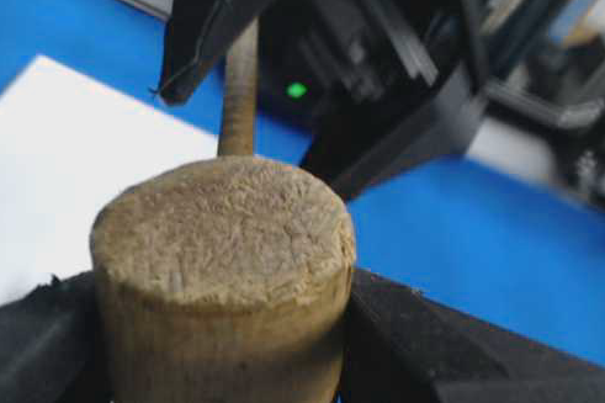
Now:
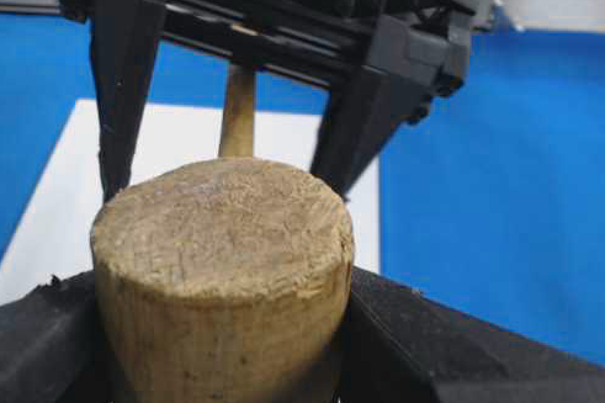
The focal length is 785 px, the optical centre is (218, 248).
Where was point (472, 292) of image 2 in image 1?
hidden
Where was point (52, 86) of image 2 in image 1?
[15, 38]
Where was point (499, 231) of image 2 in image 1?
hidden
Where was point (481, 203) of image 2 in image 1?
hidden
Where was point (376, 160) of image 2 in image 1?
hidden
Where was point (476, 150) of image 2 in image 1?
[393, 250]
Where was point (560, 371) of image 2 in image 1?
on the gripper
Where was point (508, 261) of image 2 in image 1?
hidden
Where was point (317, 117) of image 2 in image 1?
hidden
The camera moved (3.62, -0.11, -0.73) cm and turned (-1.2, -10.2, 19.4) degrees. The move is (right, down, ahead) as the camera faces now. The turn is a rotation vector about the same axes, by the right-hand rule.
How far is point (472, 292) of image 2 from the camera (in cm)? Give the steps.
In image 1: hidden, so can't triangulate
Estimated depth ≈ 44.5 cm
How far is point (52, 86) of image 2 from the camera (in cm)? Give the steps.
In image 1: (15, 38)
Lens distortion: small
Corrected for the turn = (15, 38) rotated by (1.2, 10.2, -19.4) degrees = (97, 83)
Shift in x = 97 - 52 = 45 px
Pixels from centre = 97 - 218 = -121 px
Depth = (focal length * move right - pixels from centre * move ahead) / shift = (785 * 3.62 - (-121) * (-0.73)) / 45 = (2841.7 - 88.33) / 45 = 2753.37 / 45 = 61.2 cm
